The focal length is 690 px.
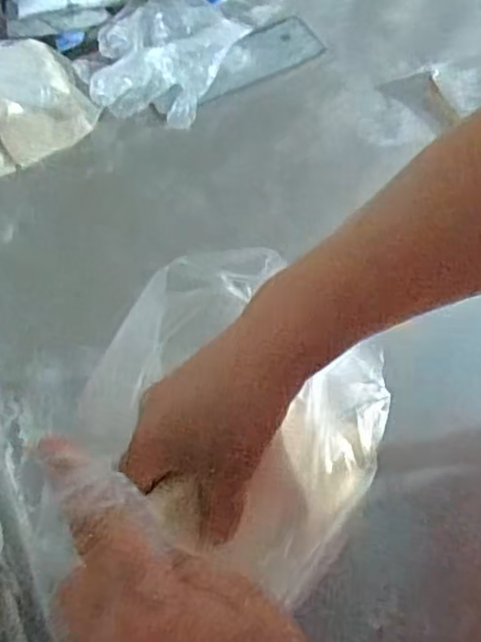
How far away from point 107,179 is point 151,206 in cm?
5.5

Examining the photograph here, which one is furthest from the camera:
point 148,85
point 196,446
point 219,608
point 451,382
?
point 148,85

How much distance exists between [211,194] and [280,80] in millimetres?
168

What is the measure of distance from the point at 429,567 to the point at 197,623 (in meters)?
0.266

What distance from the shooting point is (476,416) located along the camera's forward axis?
513 mm

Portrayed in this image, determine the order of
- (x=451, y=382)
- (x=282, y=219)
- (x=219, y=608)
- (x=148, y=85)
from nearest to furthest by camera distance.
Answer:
(x=219, y=608), (x=451, y=382), (x=282, y=219), (x=148, y=85)

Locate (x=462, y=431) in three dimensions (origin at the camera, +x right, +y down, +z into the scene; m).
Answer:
(0.164, 0.081, 0.506)

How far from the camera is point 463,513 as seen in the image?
479mm

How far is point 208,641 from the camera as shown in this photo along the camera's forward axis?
0.810 feet

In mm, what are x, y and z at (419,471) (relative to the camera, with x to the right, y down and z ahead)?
(128, 107, 494)

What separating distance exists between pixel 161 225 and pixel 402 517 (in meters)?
0.318

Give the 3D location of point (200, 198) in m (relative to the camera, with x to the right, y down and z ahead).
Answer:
(-0.036, -0.112, 0.623)

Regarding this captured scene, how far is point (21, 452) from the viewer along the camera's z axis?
20.67 inches

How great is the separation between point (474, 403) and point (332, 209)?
0.663 feet

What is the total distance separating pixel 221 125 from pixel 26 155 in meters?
0.191

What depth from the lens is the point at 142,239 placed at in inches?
24.17

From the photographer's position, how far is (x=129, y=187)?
2.097ft

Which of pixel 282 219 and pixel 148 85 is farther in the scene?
pixel 148 85

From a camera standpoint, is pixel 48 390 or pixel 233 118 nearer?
pixel 48 390

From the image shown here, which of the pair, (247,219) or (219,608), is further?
(247,219)

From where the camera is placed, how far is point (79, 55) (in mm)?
679

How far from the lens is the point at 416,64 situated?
0.678 m

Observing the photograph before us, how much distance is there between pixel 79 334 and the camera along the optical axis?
57.7 cm
